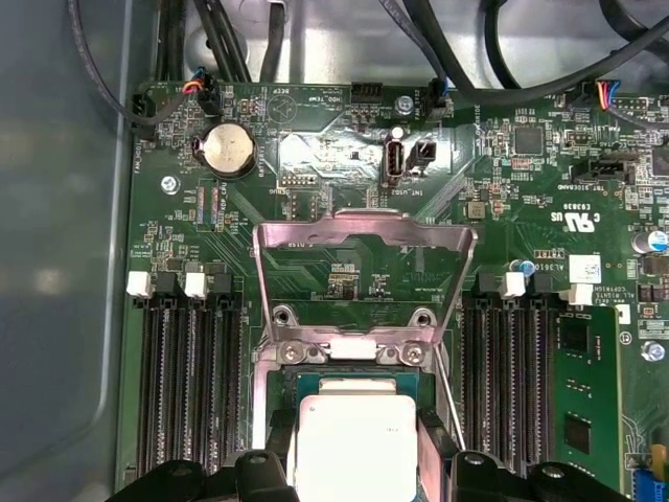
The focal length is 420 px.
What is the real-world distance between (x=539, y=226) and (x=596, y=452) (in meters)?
0.084

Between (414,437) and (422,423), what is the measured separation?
0.45 inches

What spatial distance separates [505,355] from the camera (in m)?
0.159

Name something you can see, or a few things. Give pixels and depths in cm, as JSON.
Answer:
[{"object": "cpu cover", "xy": [366, 224], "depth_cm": 10.9}, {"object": "motherboard", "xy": [345, 147], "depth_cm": 16.9}]

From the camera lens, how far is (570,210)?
169 mm

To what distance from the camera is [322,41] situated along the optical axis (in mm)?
188

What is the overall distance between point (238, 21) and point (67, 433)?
0.594ft

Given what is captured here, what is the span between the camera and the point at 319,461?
147mm

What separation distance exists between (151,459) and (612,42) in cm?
26.6

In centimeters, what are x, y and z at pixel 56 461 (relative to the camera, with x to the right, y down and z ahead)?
(-8.5, 6.4, 12.7)

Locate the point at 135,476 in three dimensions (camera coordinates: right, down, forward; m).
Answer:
(-0.075, 0.084, 0.156)

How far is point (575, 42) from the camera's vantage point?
0.188 metres

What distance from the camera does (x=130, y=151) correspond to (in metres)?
0.167

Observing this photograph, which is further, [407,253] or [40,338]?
[407,253]

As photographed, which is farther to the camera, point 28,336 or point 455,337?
point 455,337

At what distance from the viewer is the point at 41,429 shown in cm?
12.0

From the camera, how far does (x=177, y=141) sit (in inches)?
6.63

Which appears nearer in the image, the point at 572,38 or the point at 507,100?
the point at 507,100
